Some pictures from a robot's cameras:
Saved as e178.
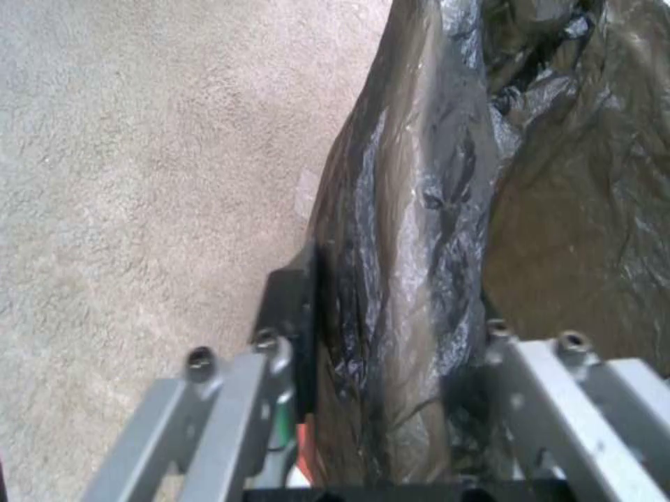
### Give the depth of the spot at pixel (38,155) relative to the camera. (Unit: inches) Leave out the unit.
9.7

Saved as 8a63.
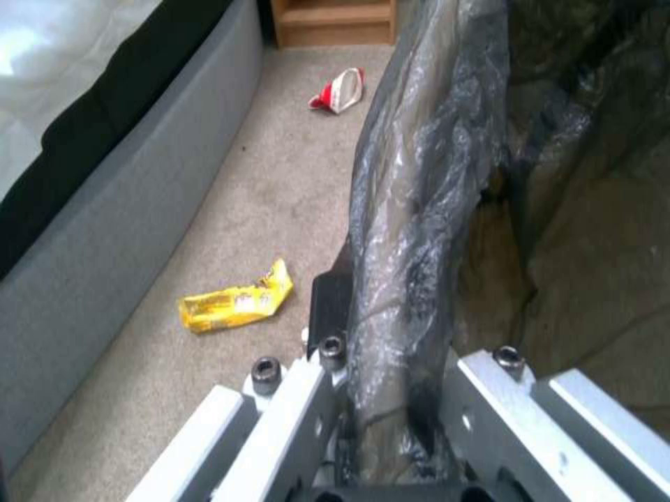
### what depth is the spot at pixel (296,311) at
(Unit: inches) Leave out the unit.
23.4

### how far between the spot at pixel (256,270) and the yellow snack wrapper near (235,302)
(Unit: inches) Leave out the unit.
3.4

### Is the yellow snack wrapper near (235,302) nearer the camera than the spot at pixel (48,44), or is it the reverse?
spot at pixel (48,44)

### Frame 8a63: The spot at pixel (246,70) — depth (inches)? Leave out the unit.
36.5

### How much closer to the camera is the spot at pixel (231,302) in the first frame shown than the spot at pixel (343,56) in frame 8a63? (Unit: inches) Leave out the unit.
31.7

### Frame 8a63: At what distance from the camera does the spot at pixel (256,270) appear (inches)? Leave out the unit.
25.7

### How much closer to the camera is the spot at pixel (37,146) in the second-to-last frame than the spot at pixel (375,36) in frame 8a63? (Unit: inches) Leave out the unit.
33.5

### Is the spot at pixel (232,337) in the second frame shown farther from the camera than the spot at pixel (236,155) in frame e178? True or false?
True.

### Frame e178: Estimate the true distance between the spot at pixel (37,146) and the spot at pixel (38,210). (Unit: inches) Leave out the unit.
1.5

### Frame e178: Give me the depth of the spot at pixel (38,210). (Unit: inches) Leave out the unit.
9.4

